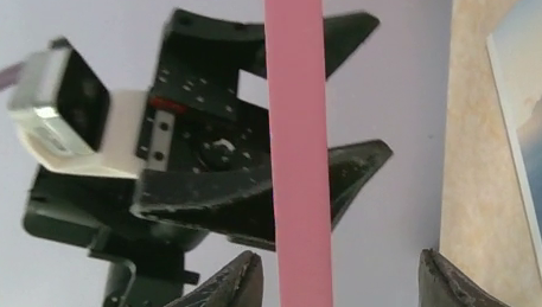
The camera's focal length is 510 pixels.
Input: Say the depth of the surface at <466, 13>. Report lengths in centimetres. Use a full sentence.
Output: The surface at <466, 13> sits 68.7 cm from the camera.
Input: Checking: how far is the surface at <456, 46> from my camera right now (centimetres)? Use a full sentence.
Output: The surface at <456, 46> lies at roughly 72.4 cm from the camera.
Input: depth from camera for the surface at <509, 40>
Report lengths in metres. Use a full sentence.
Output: The depth of the surface at <509, 40> is 0.579 m.
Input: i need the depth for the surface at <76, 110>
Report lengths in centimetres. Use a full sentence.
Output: The surface at <76, 110> sits 27.2 cm from the camera.
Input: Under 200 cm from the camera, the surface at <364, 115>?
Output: Yes.
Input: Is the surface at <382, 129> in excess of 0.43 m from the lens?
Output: Yes.
